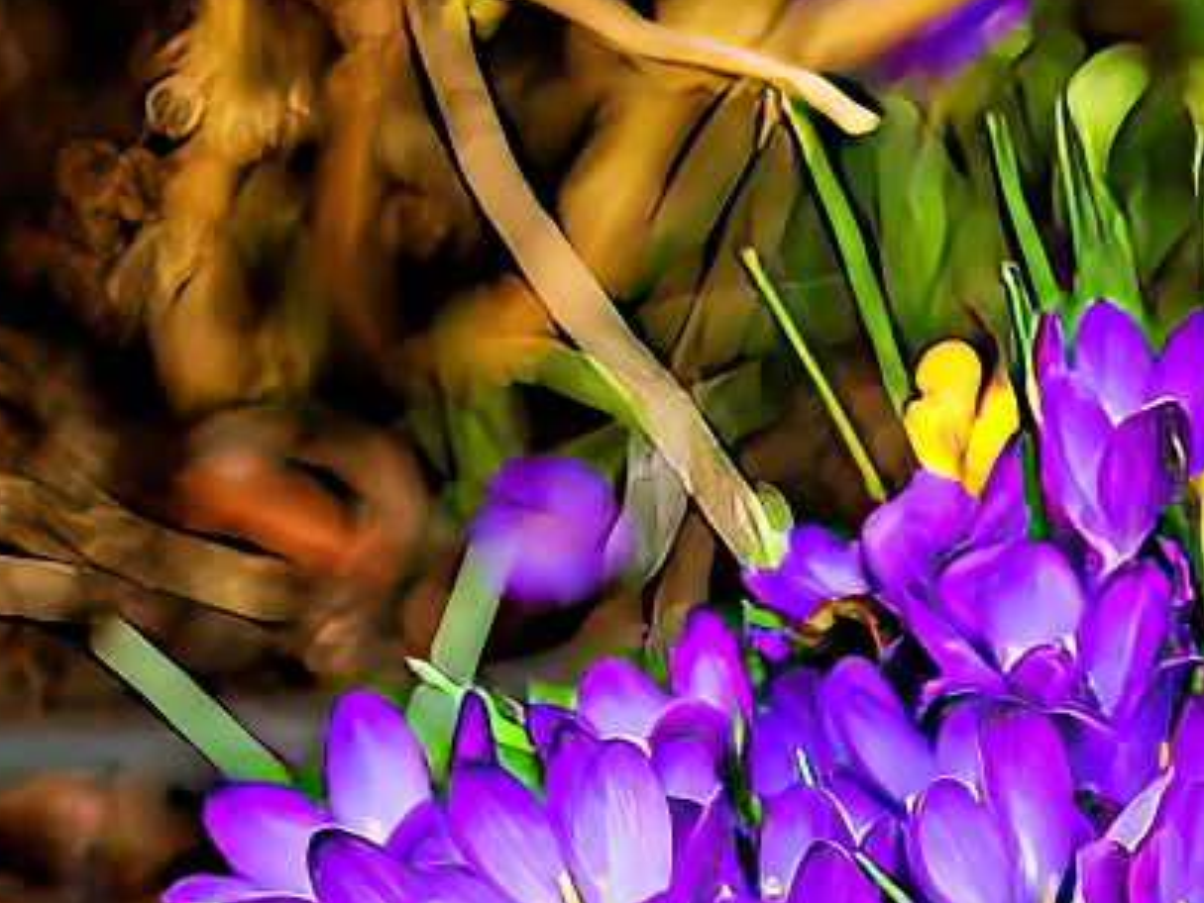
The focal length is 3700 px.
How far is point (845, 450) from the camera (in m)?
0.52
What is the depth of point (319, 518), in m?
0.53
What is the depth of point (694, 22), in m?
0.53
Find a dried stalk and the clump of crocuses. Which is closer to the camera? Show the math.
Dried stalk: pixel (575, 280), depth ≈ 52.5 cm
Clump of crocuses: pixel (1012, 851), depth ≈ 43.9 cm
Comparison: 43.9 < 52.5
Closer: clump of crocuses
